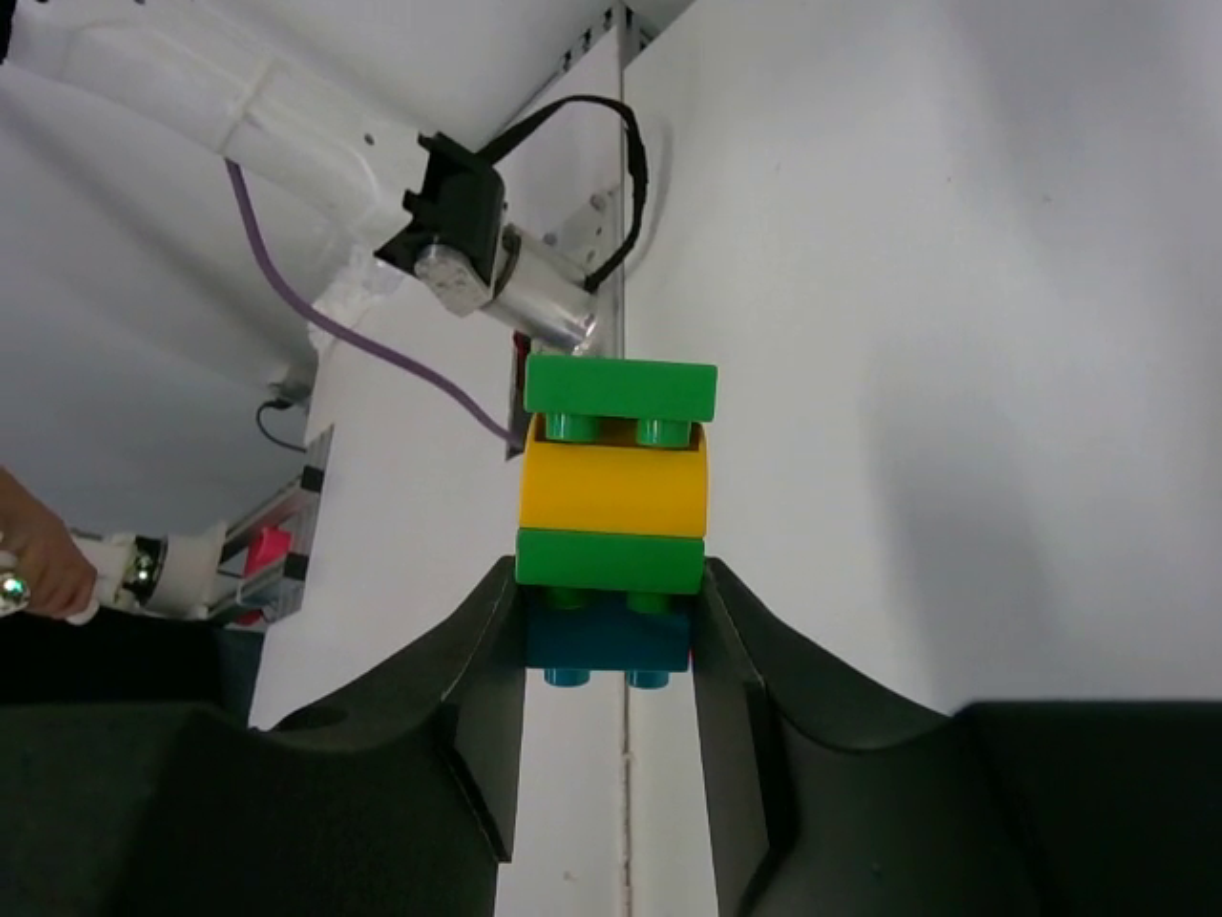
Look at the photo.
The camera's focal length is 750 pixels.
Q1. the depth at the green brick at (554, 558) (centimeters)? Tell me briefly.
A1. The range from the camera to the green brick at (554, 558) is 12.6 cm.

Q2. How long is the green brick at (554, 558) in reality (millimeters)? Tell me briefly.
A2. At its longest, the green brick at (554, 558) measures roughly 31 mm.

